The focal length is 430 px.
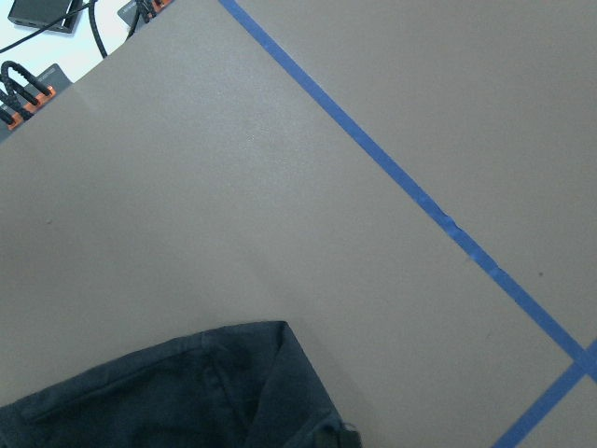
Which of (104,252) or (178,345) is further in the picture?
(104,252)

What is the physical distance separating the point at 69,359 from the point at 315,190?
21.0 centimetres

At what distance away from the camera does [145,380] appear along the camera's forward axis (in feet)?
0.959

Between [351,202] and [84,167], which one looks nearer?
[351,202]

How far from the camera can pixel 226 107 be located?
33.5 cm

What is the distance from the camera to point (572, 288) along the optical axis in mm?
290

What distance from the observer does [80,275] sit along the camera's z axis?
1.033ft

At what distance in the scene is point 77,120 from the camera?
1.118ft

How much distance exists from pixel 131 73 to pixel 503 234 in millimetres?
308

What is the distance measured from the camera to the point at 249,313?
30.1 centimetres

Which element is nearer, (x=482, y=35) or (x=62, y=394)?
(x=62, y=394)

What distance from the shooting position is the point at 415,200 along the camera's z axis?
30.9 centimetres

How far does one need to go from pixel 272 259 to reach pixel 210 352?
2.98 inches

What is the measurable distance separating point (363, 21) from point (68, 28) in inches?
12.60

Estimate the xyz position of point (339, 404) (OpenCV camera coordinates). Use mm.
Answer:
(26, 120, 285)

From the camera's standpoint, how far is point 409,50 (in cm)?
33.4

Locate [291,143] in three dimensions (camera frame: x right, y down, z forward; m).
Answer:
(-0.006, -0.060, 0.325)

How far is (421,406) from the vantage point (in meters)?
0.281

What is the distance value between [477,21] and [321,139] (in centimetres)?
15.5

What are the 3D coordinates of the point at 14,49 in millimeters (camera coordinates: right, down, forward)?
(-308, -188, 463)

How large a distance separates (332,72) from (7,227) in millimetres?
274
